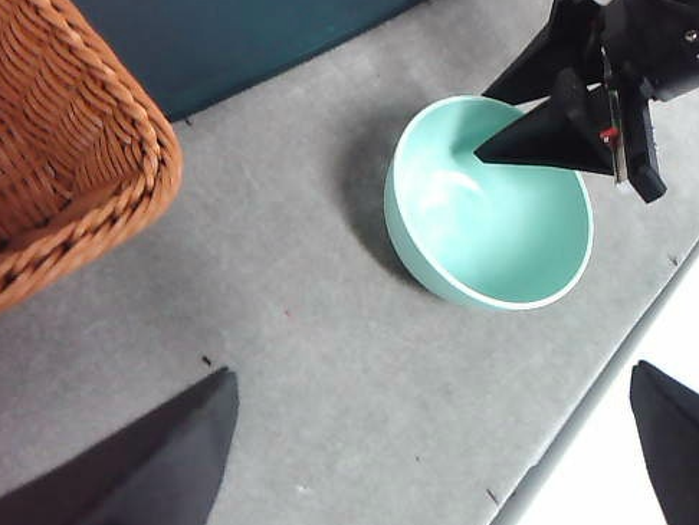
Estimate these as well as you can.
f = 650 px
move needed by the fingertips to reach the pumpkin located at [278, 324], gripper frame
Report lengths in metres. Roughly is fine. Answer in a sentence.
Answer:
No pumpkin in view, so I can't say.
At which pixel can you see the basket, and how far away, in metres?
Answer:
[39, 138], 0.28 m
